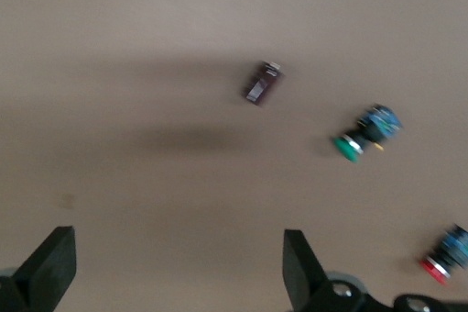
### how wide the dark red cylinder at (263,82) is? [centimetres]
roughly 3.0 centimetres

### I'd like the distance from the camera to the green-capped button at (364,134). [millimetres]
457 millimetres.

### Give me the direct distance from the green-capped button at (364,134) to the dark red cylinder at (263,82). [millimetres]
149 millimetres or so.

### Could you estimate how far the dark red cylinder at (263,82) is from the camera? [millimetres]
443 millimetres or so.

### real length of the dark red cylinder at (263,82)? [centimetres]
Roughly 5.7 centimetres at its longest.

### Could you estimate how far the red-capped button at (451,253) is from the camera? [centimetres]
About 48.6 centimetres from the camera.

